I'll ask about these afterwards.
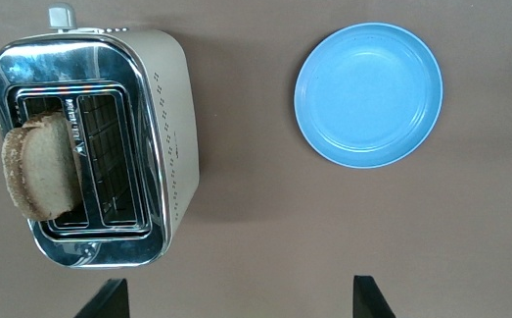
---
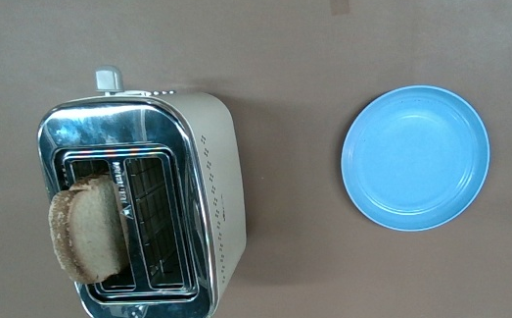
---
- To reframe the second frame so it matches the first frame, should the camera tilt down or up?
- down
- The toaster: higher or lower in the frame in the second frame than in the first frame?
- lower
